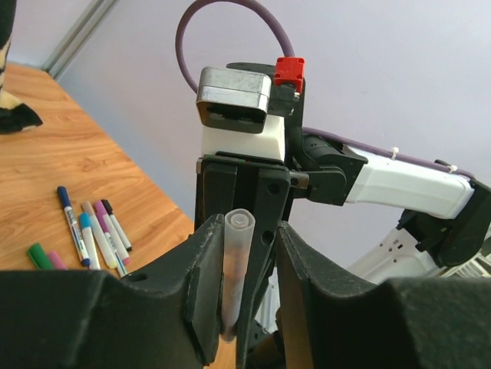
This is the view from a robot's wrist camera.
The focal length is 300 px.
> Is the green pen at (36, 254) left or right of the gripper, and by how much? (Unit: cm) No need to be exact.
left 25 centimetres
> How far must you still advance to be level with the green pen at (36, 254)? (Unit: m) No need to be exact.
0.08 metres
